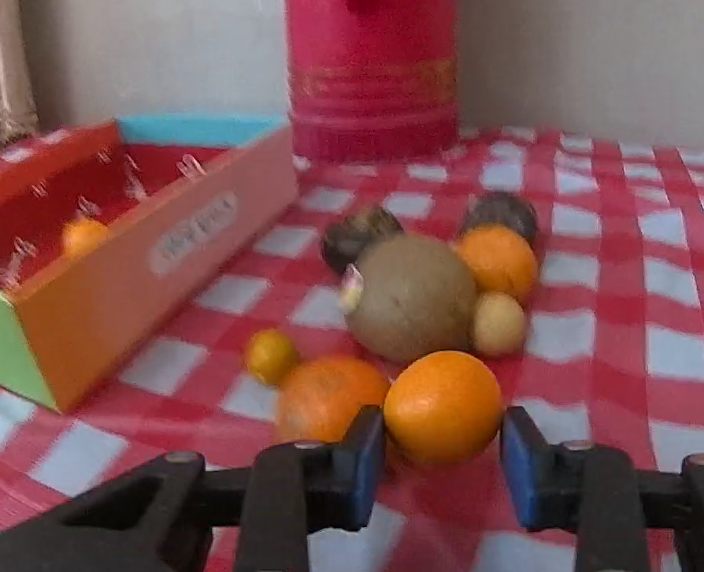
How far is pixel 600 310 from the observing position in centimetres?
25.5

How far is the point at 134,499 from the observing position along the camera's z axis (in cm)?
8.6

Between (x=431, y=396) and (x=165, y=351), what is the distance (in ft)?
0.54

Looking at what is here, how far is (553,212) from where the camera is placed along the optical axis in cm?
35.1

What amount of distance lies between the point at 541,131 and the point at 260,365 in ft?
1.26

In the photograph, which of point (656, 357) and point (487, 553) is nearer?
point (487, 553)

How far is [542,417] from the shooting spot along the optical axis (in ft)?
0.66

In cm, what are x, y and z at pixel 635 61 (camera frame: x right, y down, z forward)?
(25.2, -20.7, 46.4)

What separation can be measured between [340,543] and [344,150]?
0.33m

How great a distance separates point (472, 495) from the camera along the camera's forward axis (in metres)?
0.17

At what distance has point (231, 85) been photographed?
24.74 inches

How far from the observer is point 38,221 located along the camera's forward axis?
371mm

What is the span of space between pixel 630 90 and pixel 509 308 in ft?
1.20

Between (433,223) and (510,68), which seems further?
(510,68)

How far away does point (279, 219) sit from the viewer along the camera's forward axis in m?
0.37

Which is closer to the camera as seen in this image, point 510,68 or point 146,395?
point 146,395

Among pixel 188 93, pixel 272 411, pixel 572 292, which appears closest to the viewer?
pixel 272 411

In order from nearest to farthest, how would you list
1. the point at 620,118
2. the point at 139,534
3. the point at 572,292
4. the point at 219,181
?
1. the point at 139,534
2. the point at 572,292
3. the point at 219,181
4. the point at 620,118

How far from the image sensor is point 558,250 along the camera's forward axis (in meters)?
0.31

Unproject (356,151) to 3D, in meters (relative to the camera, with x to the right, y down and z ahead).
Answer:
(0.002, -0.102, 0.443)

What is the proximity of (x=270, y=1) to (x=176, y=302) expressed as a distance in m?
0.41

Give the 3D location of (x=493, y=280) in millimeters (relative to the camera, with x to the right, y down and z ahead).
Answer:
(61, -2, 249)

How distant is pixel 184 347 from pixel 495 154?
0.969ft
